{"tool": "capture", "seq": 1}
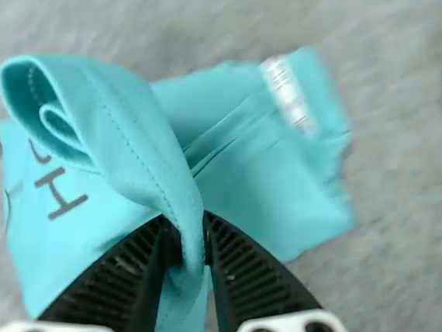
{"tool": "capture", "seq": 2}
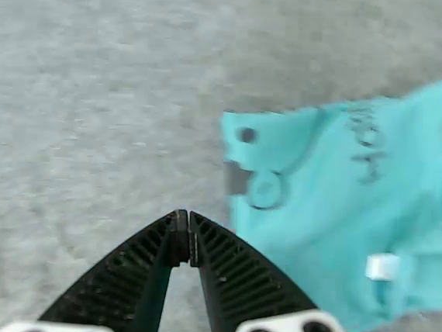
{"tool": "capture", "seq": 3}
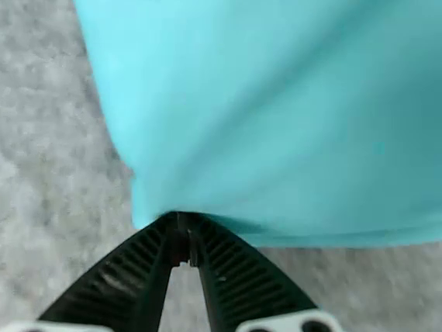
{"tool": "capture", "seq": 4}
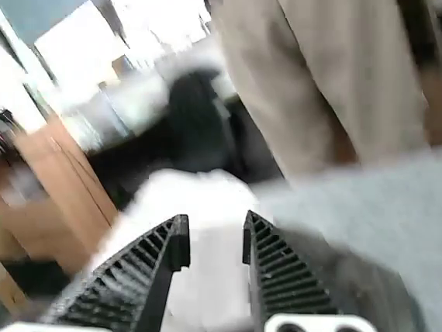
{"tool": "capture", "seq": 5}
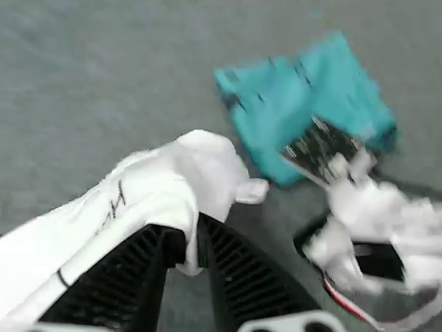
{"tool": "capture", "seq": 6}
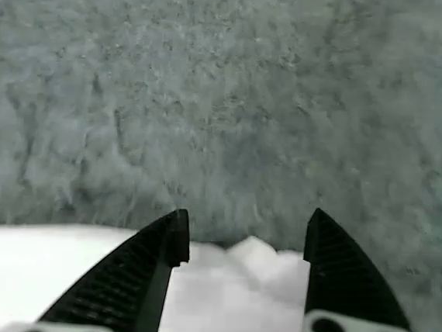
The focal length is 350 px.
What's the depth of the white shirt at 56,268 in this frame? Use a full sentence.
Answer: The white shirt at 56,268 is at a depth of 6.6 inches.
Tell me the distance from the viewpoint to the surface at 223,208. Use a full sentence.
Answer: The distance between the lens and the surface at 223,208 is 7.0 inches.
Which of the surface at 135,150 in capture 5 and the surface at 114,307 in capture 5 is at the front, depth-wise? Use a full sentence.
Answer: For the surface at 135,150 in capture 5 versus the surface at 114,307 in capture 5, closer to the camera is the surface at 114,307 in capture 5.
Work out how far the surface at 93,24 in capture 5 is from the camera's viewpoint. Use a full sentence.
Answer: Looking through the camera, the surface at 93,24 in capture 5 is about 16.8 inches away.
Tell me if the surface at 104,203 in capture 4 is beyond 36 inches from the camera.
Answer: yes
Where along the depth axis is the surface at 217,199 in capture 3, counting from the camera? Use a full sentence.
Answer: The surface at 217,199 in capture 3 sits 5.1 inches from the camera.
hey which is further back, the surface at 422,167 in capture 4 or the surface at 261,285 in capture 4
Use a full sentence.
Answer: Out of the surface at 422,167 in capture 4 and the surface at 261,285 in capture 4, the one further from the camera is the surface at 422,167 in capture 4.
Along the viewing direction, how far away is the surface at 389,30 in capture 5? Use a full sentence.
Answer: The depth of the surface at 389,30 in capture 5 is 18.7 inches.
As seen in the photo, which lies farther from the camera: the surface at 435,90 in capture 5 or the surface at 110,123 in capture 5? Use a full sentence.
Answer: Seen from the camera, of the surface at 435,90 in capture 5 and the surface at 110,123 in capture 5 the further one is the surface at 435,90 in capture 5.
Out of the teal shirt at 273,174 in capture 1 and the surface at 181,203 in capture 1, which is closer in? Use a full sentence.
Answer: In the comparison between the teal shirt at 273,174 in capture 1 and the surface at 181,203 in capture 1, the closer to the camera is the surface at 181,203 in capture 1.
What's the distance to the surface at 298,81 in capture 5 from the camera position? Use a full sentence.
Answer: The depth at the surface at 298,81 in capture 5 is 14.2 inches.
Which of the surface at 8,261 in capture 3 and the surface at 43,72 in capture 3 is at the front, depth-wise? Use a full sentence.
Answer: Of the surface at 8,261 in capture 3 and the surface at 43,72 in capture 3, the lower depth value goes to the surface at 43,72 in capture 3.
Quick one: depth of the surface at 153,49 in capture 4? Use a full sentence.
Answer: The z-distance from the camera to the surface at 153,49 in capture 4 is 88.9 inches.
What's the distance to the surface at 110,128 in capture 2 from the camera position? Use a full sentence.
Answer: From where the picture was taken, the surface at 110,128 in capture 2 is about 9.3 inches away.
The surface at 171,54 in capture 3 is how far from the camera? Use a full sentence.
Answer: As far as I can tell, the surface at 171,54 in capture 3 is 4.4 inches from the camera.
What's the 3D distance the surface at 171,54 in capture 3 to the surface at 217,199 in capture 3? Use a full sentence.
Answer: The direct distance between the surface at 171,54 in capture 3 and the surface at 217,199 in capture 3 works out to 2.1 inches.
